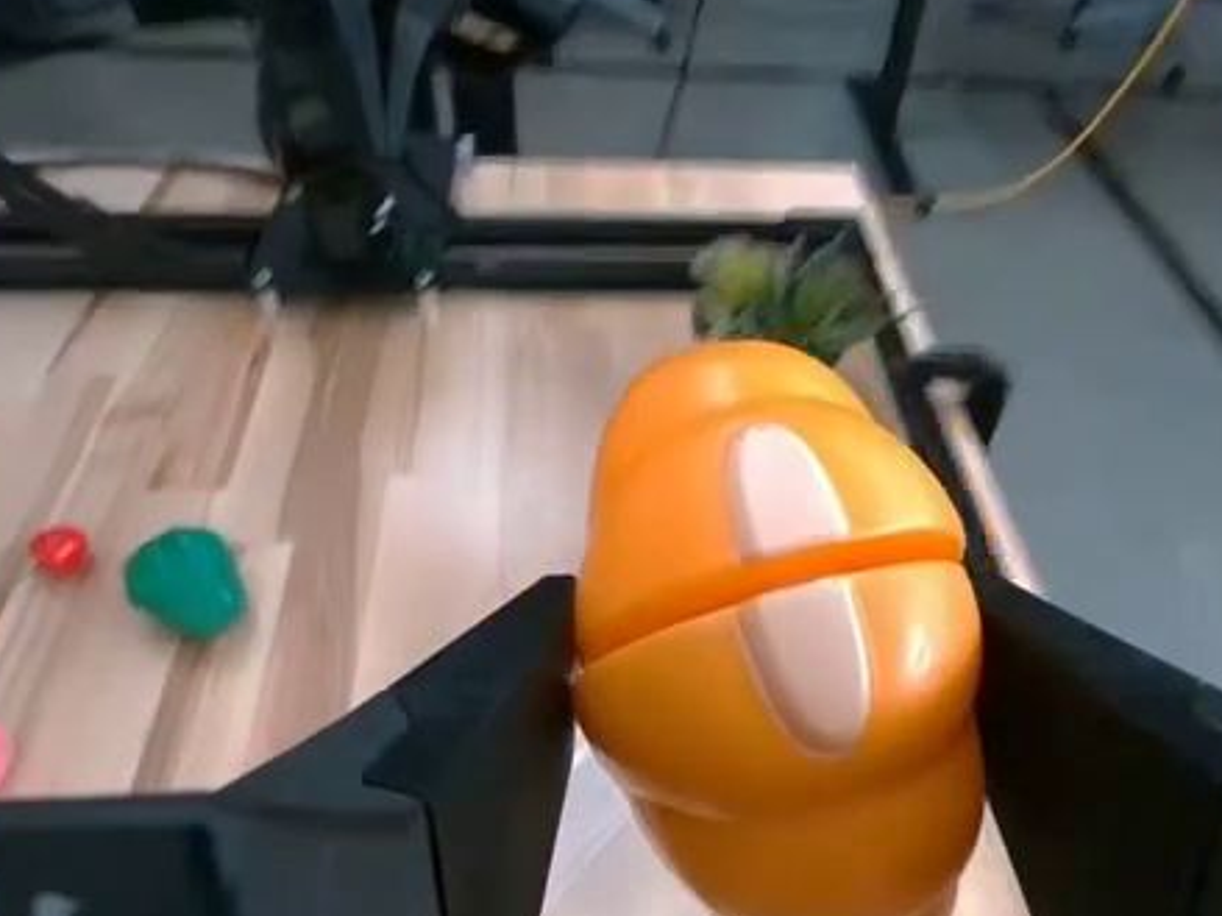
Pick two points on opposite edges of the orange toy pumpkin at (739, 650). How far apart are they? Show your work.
Actual size ≈ 3.8 cm
Endpoints: (580, 650), (978, 650)
Size in pixels = 978 - 580 = 398 px
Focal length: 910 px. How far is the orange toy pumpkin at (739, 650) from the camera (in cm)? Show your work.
Distance from the camera = focal length * actual size / size in pixels = 910 * 3.8 / 398 = 8.7 cm
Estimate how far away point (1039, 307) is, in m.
2.190
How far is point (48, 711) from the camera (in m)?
0.408
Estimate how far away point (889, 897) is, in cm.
8.3
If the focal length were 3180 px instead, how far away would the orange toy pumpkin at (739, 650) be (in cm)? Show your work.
Distance from the camera = focal length * actual size / size in pixels = 3180 * 3.8 / 398 = 30.4 cm
